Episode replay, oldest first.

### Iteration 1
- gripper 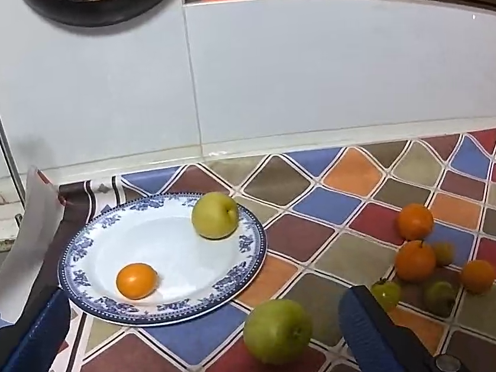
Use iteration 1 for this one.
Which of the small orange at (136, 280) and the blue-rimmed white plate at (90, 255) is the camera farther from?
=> the blue-rimmed white plate

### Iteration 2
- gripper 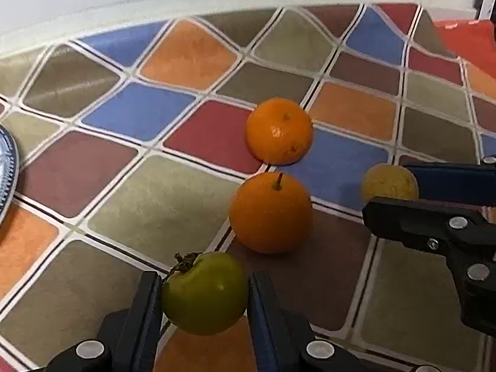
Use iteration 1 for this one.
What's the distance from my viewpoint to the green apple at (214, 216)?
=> approx. 37.8 centimetres
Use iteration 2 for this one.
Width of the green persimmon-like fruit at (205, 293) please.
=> approx. 2.8 centimetres
